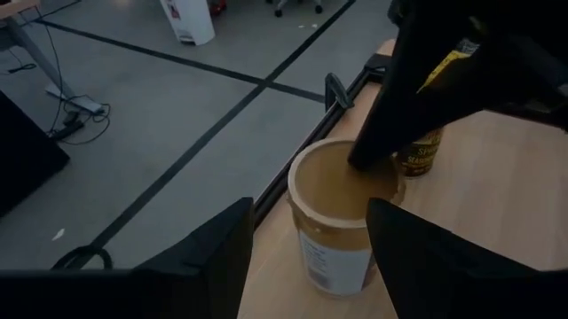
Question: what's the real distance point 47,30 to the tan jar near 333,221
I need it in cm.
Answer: Roughly 438.8cm.

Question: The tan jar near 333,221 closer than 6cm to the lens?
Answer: No.

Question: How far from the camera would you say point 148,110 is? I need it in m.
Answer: Roughly 2.000m.

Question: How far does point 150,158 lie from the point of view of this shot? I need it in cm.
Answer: Roughly 168.0cm.

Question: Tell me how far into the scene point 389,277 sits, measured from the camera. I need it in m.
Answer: Roughly 0.089m.

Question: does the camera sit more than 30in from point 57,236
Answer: Yes.

